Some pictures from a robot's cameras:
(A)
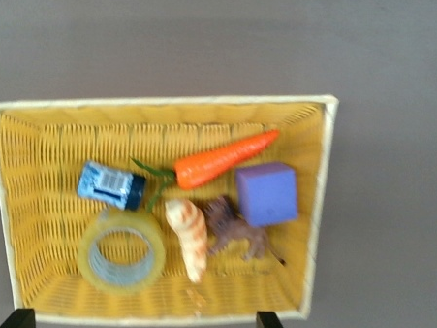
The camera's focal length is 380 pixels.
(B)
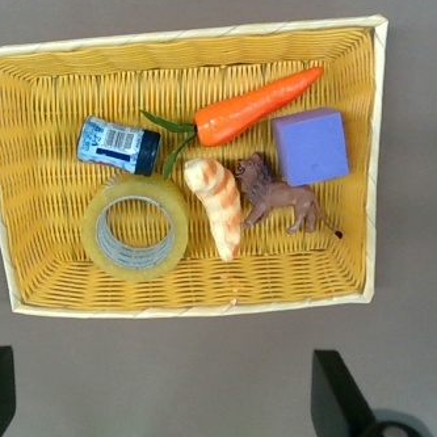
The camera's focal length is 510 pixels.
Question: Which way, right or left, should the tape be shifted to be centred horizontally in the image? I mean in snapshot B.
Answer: right

